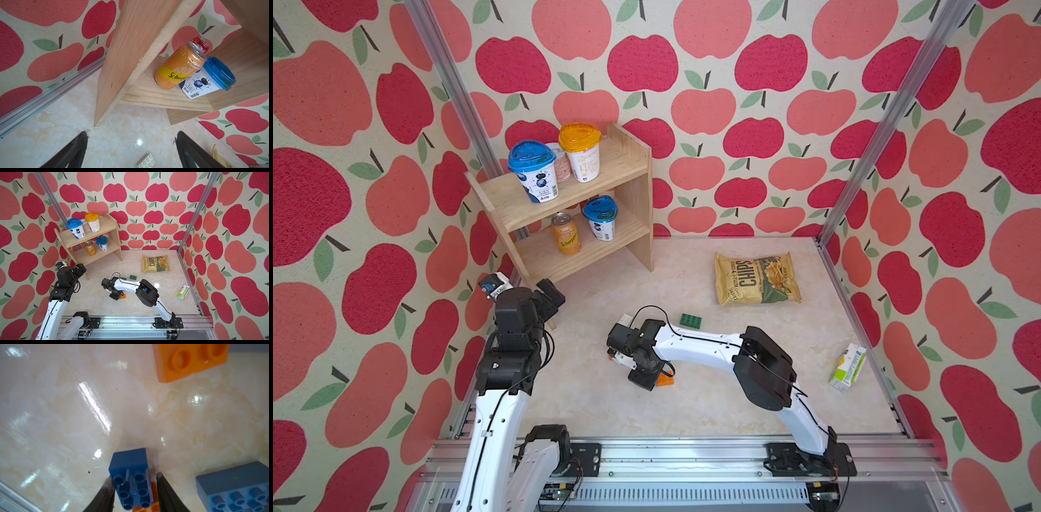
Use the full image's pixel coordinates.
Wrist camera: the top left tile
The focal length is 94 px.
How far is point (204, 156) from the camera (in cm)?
6.4
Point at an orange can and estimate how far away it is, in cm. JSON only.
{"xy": [179, 68], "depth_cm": 21.2}
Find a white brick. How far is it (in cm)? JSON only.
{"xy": [146, 160], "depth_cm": 33.6}
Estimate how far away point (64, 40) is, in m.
0.279
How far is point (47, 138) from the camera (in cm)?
26.4
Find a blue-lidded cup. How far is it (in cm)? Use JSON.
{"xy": [206, 81], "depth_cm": 25.5}
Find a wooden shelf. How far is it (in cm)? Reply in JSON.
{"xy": [152, 95], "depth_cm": 23.8}
